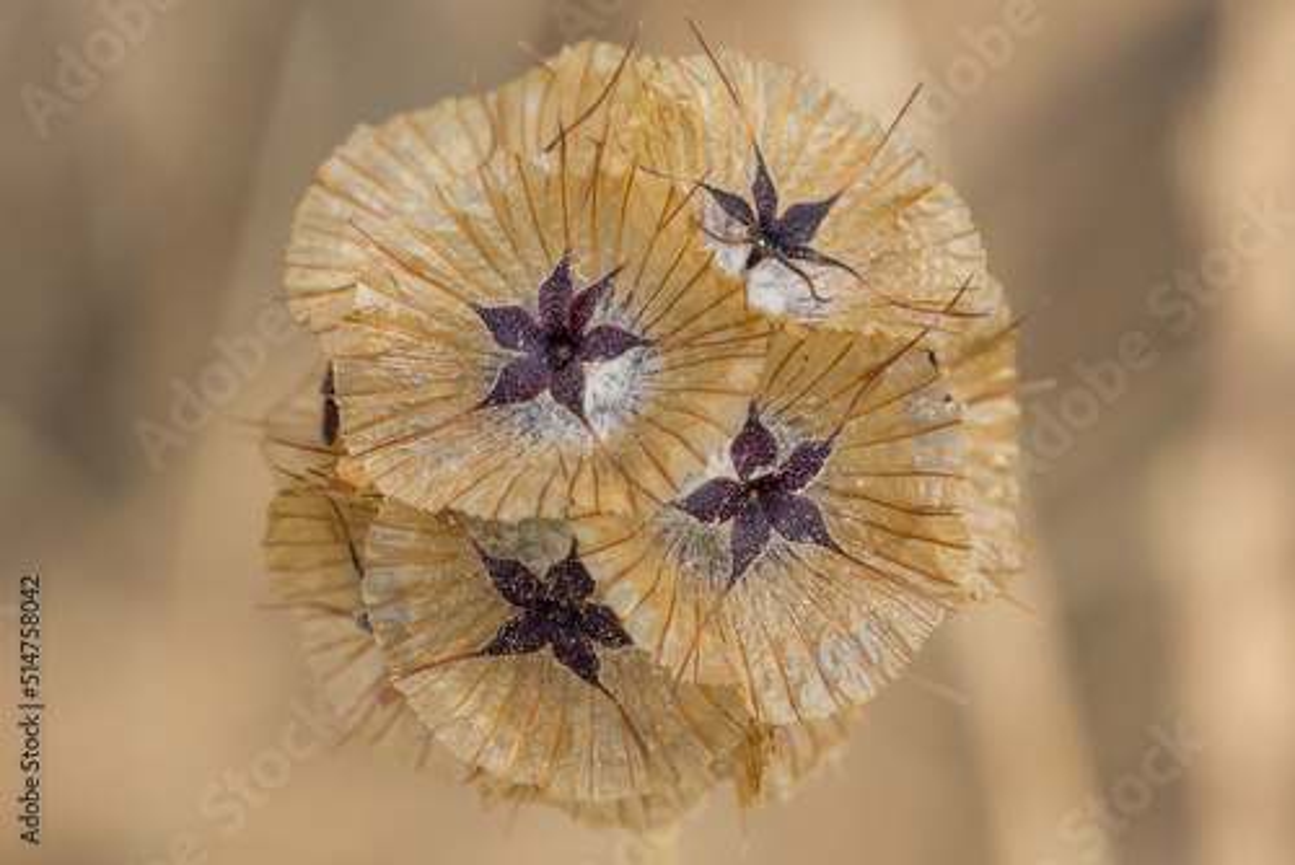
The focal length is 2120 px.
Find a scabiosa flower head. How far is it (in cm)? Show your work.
Pixel: (638, 428)
Edges: (428, 762), (840, 102)
Apparent size = √((840 - 428)² + (762 - 102)²) = 778 px
Physical size ≈ 2.2 cm
Distance = focal length · physical size / apparent size = 2120 · 2.2 / 778 = 6.0 cm
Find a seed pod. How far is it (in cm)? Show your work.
Pixel: (542, 343)
Edges: (340, 379), (760, 317)
Apparent size = √((760 - 340)² + (379 - 317)²) = 425 px
Physical size ≈ 1.2 cm
Distance = focal length · physical size / apparent size = 2120 · 1.2 / 425 = 6.0 cm
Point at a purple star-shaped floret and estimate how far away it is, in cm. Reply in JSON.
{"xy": [765, 495], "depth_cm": 6.0}
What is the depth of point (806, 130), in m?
0.06
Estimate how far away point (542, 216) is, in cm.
5.9
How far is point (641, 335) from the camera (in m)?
0.06
